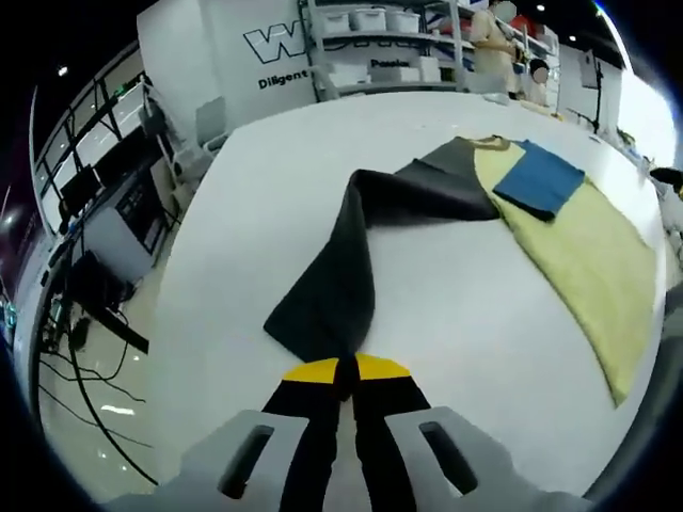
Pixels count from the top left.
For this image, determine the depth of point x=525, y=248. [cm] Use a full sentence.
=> The depth of point x=525, y=248 is 16.3 centimetres.
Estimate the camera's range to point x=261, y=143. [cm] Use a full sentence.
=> In camera coordinates, point x=261, y=143 has a depth of 48.0 centimetres.
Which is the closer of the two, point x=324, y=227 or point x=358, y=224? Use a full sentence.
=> Of the two, point x=324, y=227 and point x=358, y=224, the one nearest the camera is point x=358, y=224.
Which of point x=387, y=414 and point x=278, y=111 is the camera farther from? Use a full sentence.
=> Between point x=387, y=414 and point x=278, y=111, the object deeper in the scene is point x=278, y=111.
